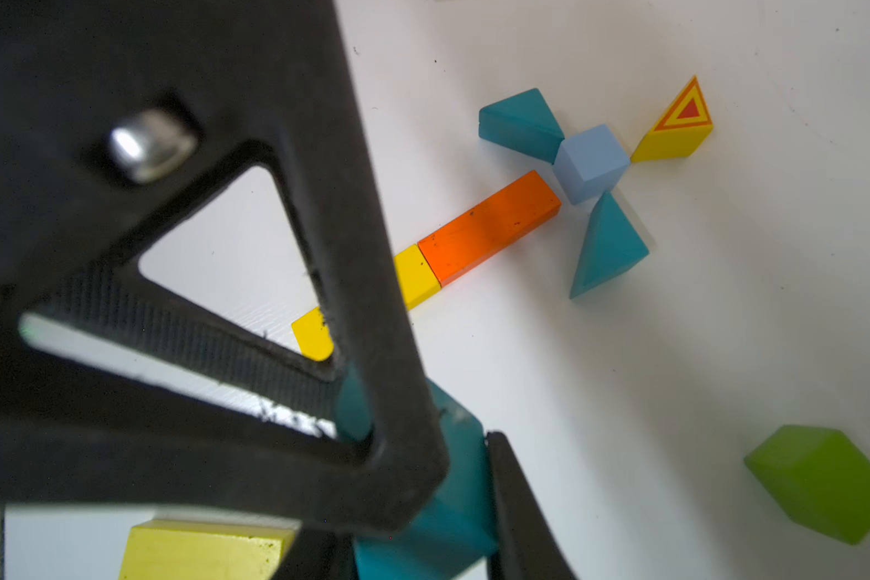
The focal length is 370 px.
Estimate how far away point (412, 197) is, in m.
0.259
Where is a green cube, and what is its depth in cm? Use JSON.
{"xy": [832, 491], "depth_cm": 15.9}
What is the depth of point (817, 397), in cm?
19.2
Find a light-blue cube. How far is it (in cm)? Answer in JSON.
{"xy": [593, 161], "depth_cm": 22.3}
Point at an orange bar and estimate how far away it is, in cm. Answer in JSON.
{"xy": [526, 203], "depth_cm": 23.7}
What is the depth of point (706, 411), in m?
0.196
